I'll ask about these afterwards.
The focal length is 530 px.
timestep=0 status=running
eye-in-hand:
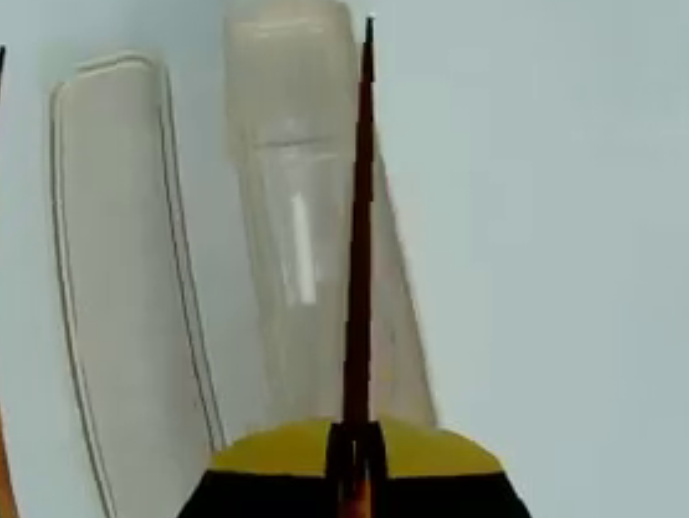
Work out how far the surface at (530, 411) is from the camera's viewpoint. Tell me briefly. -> The depth of the surface at (530, 411) is 0.20 meters.
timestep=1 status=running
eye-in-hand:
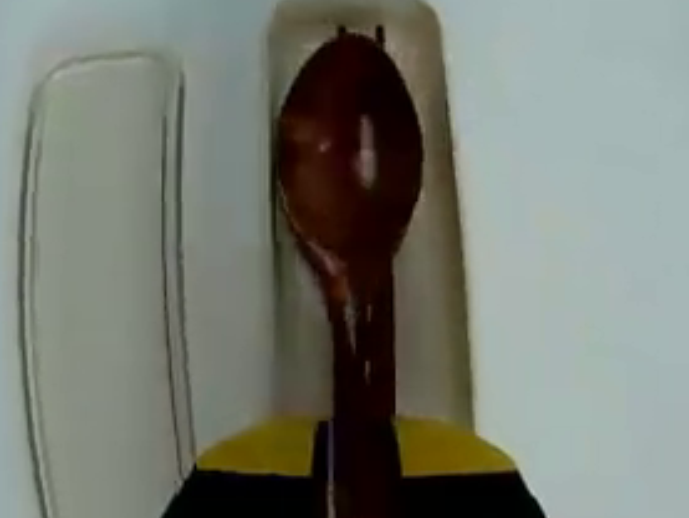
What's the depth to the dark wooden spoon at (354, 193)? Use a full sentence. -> In this image, the depth of the dark wooden spoon at (354, 193) is roughly 0.13 meters.
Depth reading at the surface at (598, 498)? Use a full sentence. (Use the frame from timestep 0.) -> From the look of it, the surface at (598, 498) is 0.19 meters from the camera.
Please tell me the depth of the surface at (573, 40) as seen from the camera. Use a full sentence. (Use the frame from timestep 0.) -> Seen from the camera, the surface at (573, 40) lies at a depth of 0.22 meters.
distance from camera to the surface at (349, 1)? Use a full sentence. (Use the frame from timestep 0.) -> The z-distance from the camera to the surface at (349, 1) is 0.22 meters.
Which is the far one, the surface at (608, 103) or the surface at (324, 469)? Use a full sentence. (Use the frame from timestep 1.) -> Between the surface at (608, 103) and the surface at (324, 469), the one lying at greater depth is the surface at (608, 103).
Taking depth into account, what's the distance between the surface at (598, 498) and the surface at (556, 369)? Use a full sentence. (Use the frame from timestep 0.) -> As the crow flies, the surface at (598, 498) to the surface at (556, 369) is 0.07 meters.
